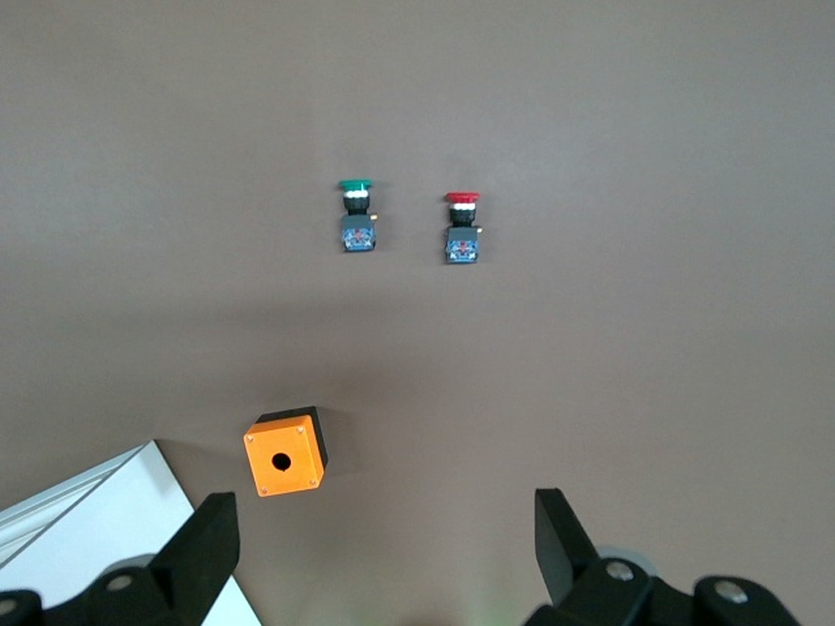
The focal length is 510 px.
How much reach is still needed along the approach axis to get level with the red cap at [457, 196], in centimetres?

41.5 centimetres ahead.

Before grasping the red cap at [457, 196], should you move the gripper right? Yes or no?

yes

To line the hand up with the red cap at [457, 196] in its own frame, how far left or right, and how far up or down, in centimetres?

The gripper should go 5.5 centimetres to the right and 14.4 centimetres up.

